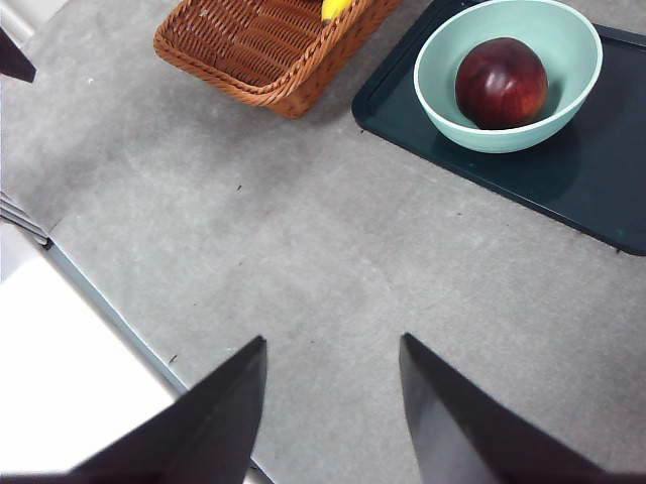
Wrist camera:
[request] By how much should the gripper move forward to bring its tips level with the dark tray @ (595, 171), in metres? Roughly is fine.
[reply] 0.21
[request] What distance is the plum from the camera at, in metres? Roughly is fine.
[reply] 0.30
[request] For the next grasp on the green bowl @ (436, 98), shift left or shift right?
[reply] right
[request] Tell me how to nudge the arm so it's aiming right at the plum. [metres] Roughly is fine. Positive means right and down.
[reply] +0.11, -0.06
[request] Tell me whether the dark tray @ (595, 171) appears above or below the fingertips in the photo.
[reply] above
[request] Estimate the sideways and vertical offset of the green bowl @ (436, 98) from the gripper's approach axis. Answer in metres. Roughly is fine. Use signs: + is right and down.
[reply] +0.08, -0.05
